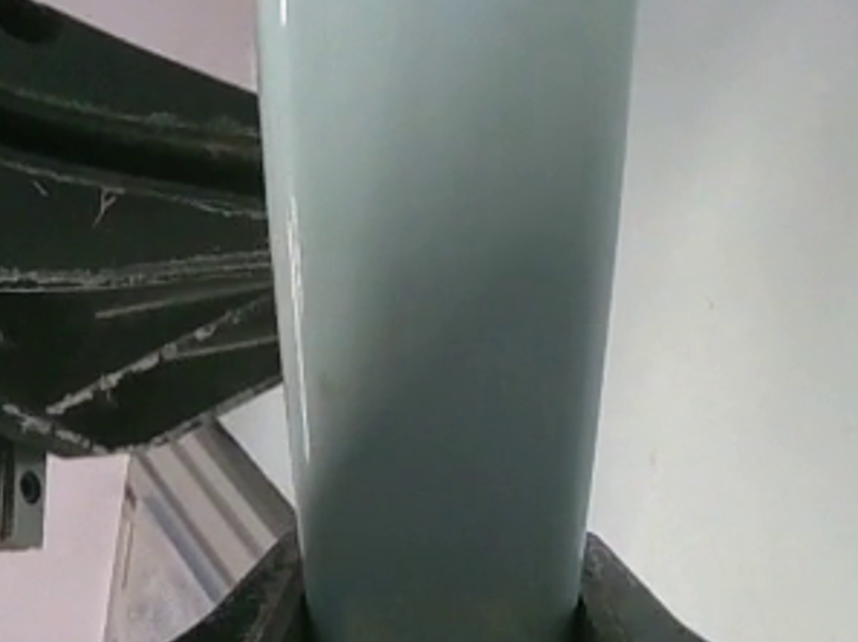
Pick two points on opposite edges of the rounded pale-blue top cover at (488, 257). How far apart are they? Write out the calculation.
Actual span ~ 2.9 cm
Edges: (273, 257), (613, 257)
Span in the image = 613 - 273 = 340 px
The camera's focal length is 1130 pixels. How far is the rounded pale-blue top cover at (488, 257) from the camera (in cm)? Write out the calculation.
Distance = focal length * actual span / span in the image = 1130 * 2.9 / 340 = 9.6 cm
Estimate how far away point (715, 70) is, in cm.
29.5
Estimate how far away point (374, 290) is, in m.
0.097
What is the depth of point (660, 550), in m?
0.322
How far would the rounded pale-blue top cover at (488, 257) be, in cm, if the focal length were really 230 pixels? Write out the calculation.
Distance = focal length * actual span / span in the image = 230 * 2.9 / 340 = 2.0 cm
